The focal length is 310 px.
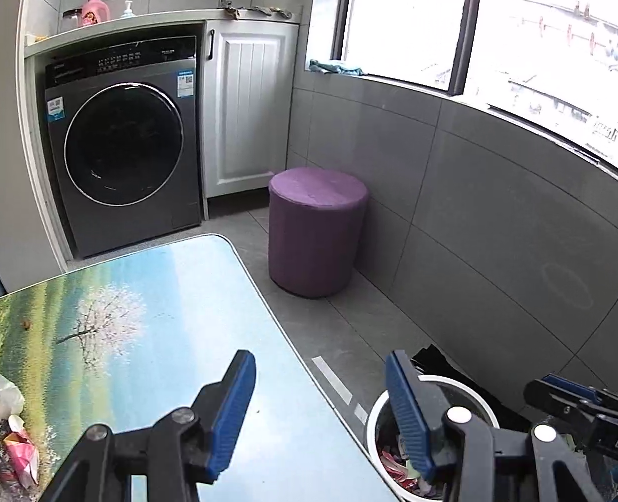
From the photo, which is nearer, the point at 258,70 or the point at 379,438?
the point at 379,438

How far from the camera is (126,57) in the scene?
0.774 m

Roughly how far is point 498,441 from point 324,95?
1.188 meters

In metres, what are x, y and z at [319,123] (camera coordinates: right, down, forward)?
(0.038, -0.503, 1.138)

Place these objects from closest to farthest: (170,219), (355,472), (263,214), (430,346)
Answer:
(355,472)
(430,346)
(170,219)
(263,214)

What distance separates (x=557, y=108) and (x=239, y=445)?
0.919 metres

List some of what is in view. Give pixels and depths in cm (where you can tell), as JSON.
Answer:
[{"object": "purple stool", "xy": [318, 230], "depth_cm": 86.6}, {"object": "table", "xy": [166, 300], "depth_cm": 32.5}, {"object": "dark washing machine", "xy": [126, 160], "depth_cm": 97.2}, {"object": "pink-and-red packet", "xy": [24, 454]}]

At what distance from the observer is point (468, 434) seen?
0.202 ft

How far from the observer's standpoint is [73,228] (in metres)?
0.969

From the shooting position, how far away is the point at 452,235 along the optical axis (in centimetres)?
75.6

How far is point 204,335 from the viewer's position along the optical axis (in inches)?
11.47

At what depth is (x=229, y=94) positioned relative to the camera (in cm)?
110.5

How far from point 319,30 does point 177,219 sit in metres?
1.008

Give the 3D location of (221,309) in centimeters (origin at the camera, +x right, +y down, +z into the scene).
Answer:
(-9.7, 6.3, 32.3)

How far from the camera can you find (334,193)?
905 millimetres

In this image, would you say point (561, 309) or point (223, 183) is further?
point (223, 183)

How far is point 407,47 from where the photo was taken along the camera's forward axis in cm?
85.8

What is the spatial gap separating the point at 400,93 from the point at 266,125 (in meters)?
0.682
